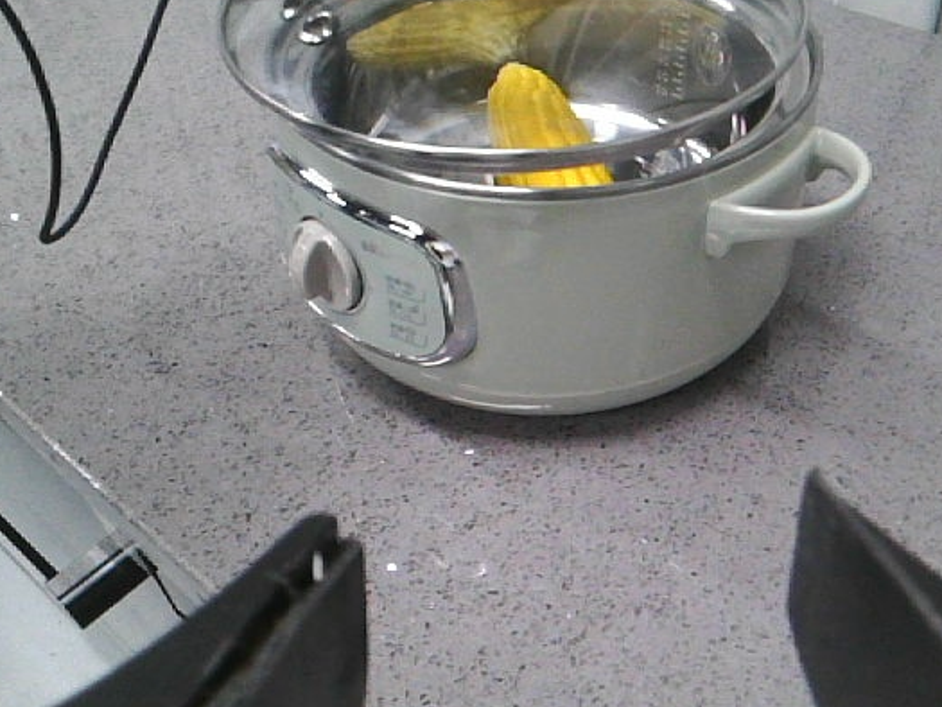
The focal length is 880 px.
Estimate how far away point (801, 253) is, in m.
0.494
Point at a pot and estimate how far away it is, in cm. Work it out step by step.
Position in the image: (580, 305)
Opposite edges: (273, 166), (871, 166)
Apparent span = 871 - 273 = 598 px
Real span ≈ 23.4 cm
Depth = focal length · real span / apparent span = 880 · 23.4 / 598 = 34.4 cm
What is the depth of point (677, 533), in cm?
36.3
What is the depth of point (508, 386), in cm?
36.3
